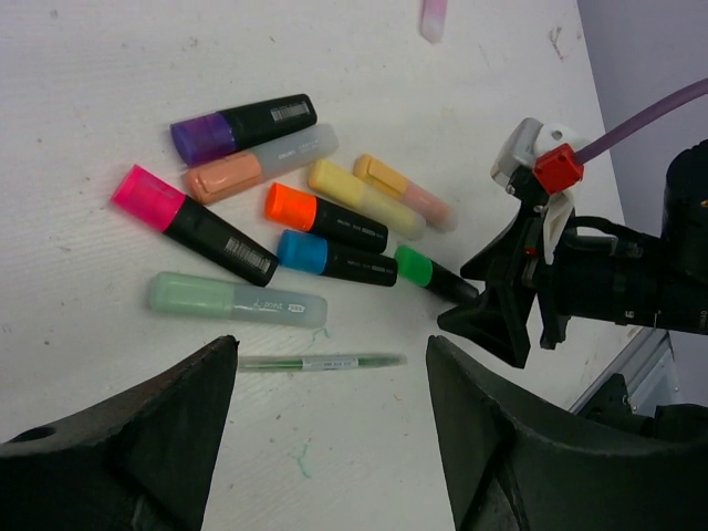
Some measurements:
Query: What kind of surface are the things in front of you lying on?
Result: They are lying on a white tabletop with a few smudges and marks on it.
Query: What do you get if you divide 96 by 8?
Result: It's 12.
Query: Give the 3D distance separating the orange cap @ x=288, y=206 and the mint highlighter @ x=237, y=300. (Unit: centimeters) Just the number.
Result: 7.3
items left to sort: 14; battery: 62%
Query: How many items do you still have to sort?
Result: I have 14 items left to sort.
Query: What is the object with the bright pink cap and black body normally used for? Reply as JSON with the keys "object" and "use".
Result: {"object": "highlighter", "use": "marking text in a bright colour so it stands out"}
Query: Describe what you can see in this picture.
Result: Several highlighters in different colours and a thin pen lie on a white table, with a black robotic gripper reaching in from the right and dark gripper jaws in the foreground.
